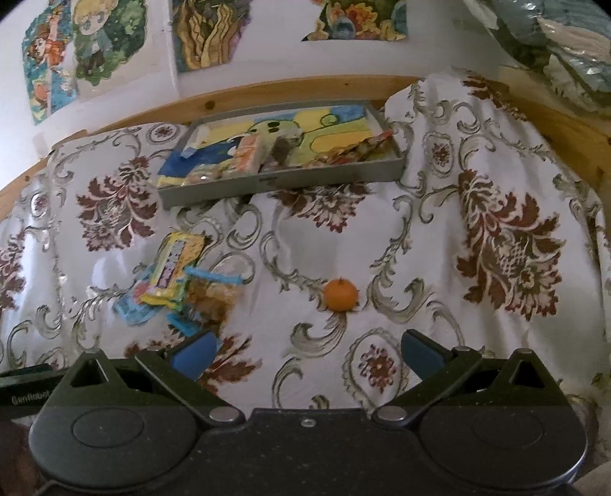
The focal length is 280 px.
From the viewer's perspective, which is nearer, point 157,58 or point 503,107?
point 503,107

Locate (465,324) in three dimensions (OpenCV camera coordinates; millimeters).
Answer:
(150, 59, 239)

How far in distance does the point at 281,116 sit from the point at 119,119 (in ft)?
1.45

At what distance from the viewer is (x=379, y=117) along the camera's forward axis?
1.469ft

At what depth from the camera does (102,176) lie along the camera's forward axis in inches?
15.25

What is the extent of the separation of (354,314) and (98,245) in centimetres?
36.8

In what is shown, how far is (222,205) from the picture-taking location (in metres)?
0.38

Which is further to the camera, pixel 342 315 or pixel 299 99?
pixel 299 99

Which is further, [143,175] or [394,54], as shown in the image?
[394,54]

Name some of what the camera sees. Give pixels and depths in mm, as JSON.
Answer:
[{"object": "wooden rail", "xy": [267, 94], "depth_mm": 503}, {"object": "small orange", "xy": [340, 294], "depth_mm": 296}, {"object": "grey tray", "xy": [282, 179], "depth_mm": 366}, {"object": "white wall", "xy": [164, 64], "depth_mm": 483}, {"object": "light blue packet", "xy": [131, 309], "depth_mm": 307}, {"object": "yellow packet", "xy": [172, 271], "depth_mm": 325}]

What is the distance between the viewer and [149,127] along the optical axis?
457 mm

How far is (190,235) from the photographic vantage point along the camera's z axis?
35.4cm

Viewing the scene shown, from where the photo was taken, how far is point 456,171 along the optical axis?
12.64 inches

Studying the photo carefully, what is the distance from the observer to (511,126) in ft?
1.00

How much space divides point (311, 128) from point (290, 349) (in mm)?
405

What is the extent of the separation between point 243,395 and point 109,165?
0.45 metres

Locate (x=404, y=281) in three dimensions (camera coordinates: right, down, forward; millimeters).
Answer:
(105, 20, 302)

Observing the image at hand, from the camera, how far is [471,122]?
1.047ft
